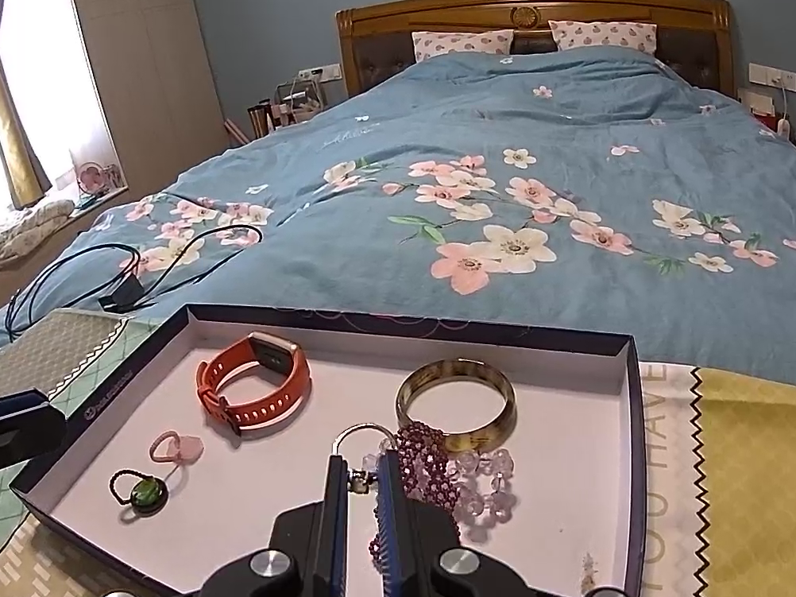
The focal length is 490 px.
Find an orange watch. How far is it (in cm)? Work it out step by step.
Pixel: (274, 354)
Endpoints: (206, 411), (304, 352)
Size in pixels = sqrt((304 - 206)**2 + (411 - 352)**2) = 114 px
True size ~ 6.5 cm
Distance = focal length * true size / size in pixels = 490 * 6.5 / 114 = 27.9 cm
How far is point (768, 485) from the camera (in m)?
0.162
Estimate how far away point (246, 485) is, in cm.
23.5
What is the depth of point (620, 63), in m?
1.317
